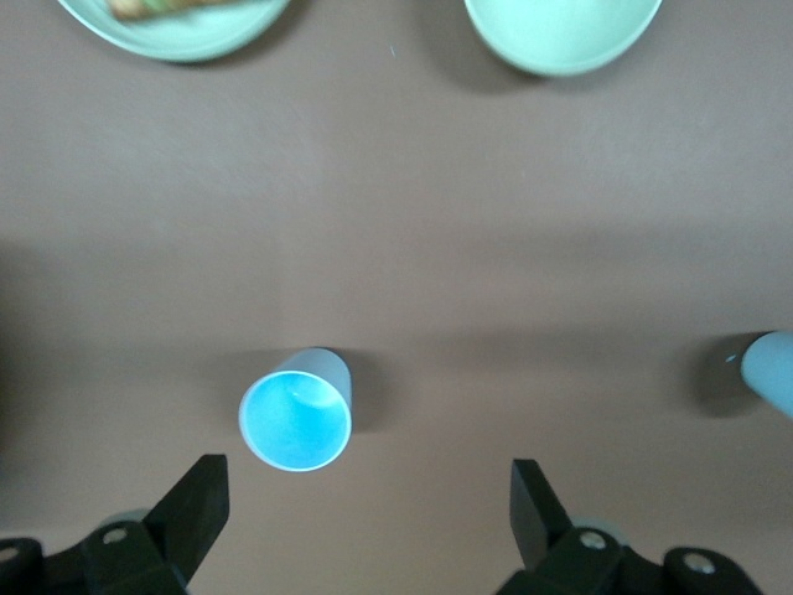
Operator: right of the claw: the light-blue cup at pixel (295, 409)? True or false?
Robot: False.
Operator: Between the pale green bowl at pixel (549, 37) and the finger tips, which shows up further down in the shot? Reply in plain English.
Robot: The finger tips are further down in the shot.
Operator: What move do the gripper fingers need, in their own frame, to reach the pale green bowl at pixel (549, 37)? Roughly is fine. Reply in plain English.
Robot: I'd say 12 centimetres right, 24 centimetres up and 20 centimetres forward.
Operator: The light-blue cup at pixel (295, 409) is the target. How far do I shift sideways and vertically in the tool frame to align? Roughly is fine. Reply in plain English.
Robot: In the gripper frame, pointing the fingers straight at the light-blue cup at pixel (295, 409) calls for a shift of 8 centimetres left and 5 centimetres down.
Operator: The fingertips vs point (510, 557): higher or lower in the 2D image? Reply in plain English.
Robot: The fingertips are higher in the 2D image.
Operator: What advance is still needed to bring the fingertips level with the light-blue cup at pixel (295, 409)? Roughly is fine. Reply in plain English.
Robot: About 24 centimetres, forward only.
